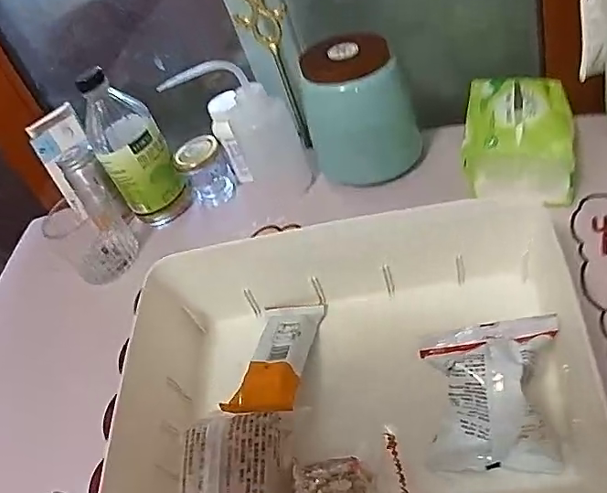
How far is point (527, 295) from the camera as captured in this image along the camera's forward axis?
16.32 inches

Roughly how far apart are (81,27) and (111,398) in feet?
1.336

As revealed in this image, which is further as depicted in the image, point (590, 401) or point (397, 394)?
point (397, 394)

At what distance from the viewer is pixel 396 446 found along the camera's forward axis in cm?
36.1

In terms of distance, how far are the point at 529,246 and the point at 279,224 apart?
255mm

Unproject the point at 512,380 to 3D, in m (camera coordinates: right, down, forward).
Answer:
(0.124, 0.076, 0.308)

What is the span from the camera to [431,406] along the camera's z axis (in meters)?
0.377

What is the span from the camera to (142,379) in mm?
388

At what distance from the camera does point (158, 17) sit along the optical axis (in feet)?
1.853

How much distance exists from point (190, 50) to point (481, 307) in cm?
41.3

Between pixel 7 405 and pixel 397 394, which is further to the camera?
pixel 7 405

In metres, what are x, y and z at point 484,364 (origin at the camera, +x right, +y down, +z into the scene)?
(0.109, 0.068, 0.318)

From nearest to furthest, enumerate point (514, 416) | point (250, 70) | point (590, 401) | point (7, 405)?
point (590, 401), point (514, 416), point (7, 405), point (250, 70)

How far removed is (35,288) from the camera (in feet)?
2.083

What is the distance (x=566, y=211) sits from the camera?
18.54 inches

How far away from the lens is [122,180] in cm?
57.7

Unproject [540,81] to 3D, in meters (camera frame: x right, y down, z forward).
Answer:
(0.230, -0.176, 0.511)

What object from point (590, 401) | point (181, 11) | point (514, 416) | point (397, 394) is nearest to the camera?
point (590, 401)

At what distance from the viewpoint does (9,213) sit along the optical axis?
838 millimetres

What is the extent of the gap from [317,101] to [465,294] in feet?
0.733

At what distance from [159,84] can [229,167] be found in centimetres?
13.6

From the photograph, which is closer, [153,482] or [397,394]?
[153,482]

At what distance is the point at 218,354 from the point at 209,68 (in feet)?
1.073
